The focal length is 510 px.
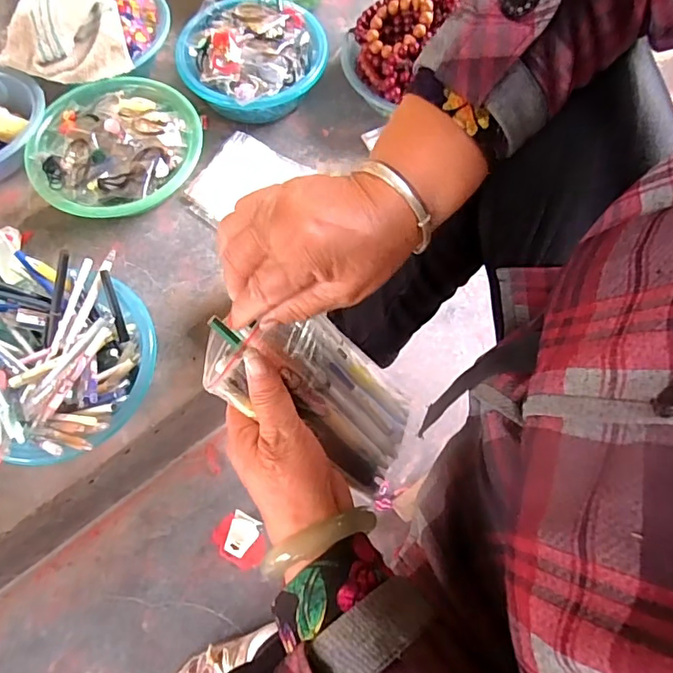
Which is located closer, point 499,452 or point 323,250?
point 323,250

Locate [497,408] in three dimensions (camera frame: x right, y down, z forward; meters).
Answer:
(0.096, 0.042, 0.322)

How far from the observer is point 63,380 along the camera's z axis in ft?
1.815

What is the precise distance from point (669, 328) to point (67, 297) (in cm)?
59.9

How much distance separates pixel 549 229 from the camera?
406mm

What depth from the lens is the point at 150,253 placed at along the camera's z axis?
2.279 feet

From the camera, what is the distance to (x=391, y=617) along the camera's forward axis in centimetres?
27.5

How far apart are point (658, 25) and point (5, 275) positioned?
697mm

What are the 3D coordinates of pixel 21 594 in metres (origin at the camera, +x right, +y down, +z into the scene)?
(-0.444, 0.360, 0.704)

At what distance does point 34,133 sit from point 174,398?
0.420m

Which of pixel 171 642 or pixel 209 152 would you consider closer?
pixel 171 642

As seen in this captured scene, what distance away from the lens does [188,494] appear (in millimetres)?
767

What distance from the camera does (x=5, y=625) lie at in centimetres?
69.1

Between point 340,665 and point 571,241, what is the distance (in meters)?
0.329

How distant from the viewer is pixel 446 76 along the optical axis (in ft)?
0.901

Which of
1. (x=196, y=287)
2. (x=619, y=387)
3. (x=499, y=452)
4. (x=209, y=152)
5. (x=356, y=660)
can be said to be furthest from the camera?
(x=209, y=152)

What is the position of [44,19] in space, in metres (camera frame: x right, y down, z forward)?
(-0.427, -0.463, 0.693)

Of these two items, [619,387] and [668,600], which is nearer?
[668,600]

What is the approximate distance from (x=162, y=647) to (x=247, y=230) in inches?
25.46

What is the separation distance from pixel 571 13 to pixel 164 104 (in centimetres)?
61.8

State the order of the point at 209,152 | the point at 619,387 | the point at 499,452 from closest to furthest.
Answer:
1. the point at 619,387
2. the point at 499,452
3. the point at 209,152

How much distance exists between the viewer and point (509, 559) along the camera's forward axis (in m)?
0.249

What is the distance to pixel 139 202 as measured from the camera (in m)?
0.642
